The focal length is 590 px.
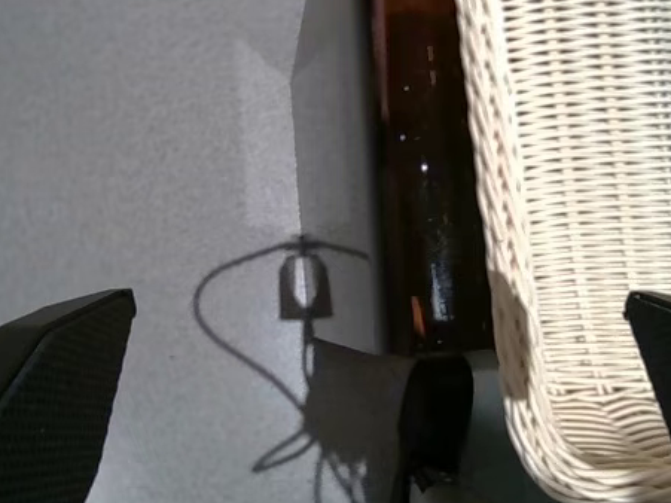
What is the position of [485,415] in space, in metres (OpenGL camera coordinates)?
(0.154, -0.169, -0.602)

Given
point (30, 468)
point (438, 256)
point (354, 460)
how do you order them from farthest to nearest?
1. point (354, 460)
2. point (438, 256)
3. point (30, 468)

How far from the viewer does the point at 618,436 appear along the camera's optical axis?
0.237 m

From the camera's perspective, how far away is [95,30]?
65.0cm

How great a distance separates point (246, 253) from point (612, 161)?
42.2 cm

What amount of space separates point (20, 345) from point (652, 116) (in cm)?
29.0

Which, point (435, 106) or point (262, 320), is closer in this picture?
point (435, 106)

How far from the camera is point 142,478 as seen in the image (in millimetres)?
614

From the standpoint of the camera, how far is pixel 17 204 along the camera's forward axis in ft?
2.089

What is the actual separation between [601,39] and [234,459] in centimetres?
52.0

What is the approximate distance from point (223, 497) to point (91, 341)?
1.912 feet

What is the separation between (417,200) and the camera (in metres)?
0.260

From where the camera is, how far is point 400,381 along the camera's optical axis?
612 millimetres

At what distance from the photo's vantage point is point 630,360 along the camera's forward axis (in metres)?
0.267

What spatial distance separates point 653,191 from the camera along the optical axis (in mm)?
278

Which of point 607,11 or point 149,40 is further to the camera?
point 149,40

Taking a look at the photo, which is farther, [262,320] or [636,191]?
[262,320]

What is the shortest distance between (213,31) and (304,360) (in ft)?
1.237

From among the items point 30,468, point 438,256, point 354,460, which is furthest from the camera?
point 354,460

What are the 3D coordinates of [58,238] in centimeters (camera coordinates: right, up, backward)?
(-30.7, 1.4, -63.2)

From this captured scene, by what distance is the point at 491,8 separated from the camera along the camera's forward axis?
0.215 meters

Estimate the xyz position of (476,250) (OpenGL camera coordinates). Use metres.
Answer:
(0.059, 0.000, -0.248)

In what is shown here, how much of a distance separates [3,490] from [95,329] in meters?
0.029
